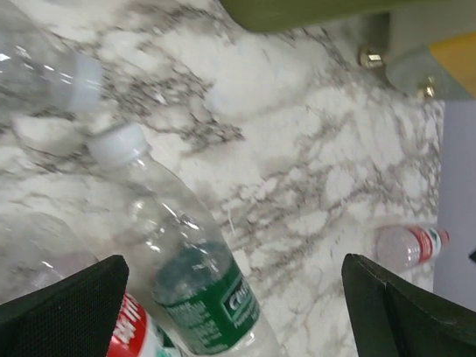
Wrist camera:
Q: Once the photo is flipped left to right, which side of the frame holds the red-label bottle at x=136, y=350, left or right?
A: right
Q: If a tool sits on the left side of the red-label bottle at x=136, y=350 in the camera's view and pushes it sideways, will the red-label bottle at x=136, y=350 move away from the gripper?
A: no
